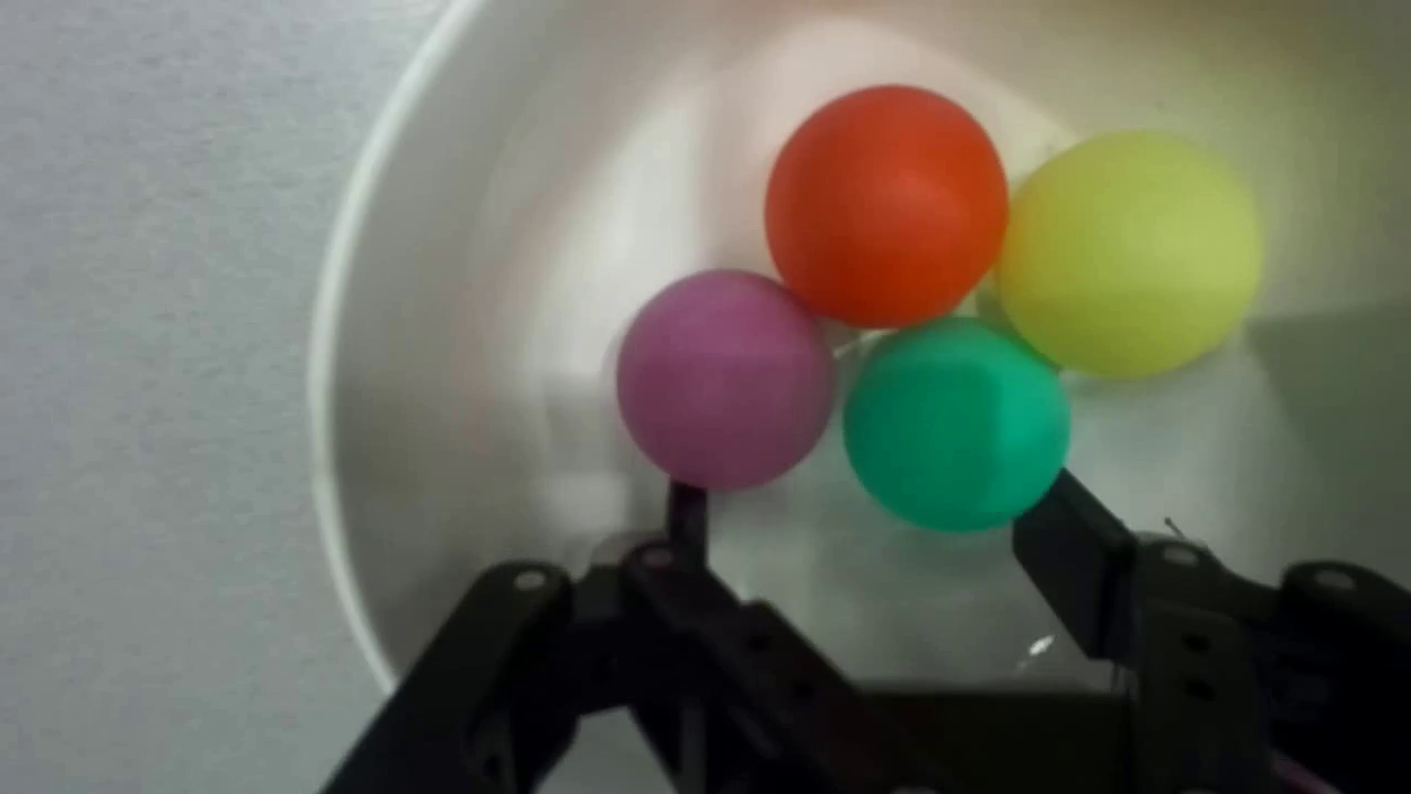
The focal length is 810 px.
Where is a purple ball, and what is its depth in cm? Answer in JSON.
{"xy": [726, 381], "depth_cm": 13.3}
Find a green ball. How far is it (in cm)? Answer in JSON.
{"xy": [957, 422], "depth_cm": 13.2}
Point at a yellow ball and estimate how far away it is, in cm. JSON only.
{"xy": [1130, 254], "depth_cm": 12.2}
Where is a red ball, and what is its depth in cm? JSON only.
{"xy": [887, 206], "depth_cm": 11.7}
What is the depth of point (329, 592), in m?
0.201
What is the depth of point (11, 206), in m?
0.170
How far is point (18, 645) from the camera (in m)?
0.207
